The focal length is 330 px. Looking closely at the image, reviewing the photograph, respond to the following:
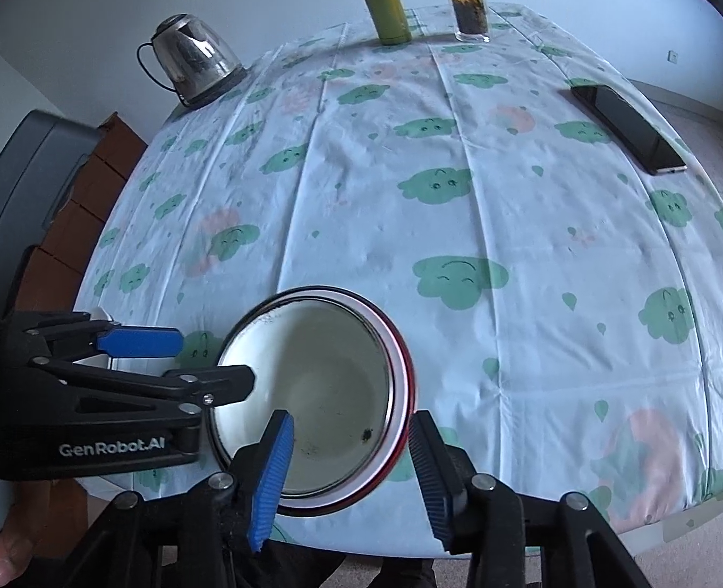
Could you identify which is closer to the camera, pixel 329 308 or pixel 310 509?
pixel 310 509

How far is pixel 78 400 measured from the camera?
0.07 metres

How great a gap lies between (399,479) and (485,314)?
4.88 inches

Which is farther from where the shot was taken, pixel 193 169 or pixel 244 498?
pixel 193 169

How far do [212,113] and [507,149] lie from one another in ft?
1.87

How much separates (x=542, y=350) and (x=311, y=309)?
0.15 metres

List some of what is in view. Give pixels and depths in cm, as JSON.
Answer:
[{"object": "red-rimmed bowl", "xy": [407, 371], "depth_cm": 14.6}]

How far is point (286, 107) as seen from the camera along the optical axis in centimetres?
43.7

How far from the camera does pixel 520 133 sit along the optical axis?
0.919 ft

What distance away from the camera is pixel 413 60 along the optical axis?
0.41 metres

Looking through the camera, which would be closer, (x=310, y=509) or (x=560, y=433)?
(x=310, y=509)

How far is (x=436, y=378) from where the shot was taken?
0.20 metres

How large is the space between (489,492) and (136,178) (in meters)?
0.76

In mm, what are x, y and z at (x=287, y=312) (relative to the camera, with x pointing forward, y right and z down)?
(183, -42, 10)

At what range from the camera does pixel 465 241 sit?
0.800 ft

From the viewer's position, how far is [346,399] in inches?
7.04

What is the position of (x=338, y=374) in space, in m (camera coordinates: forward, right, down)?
(0.183, -0.013, 0.046)

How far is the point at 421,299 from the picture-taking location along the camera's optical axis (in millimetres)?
232
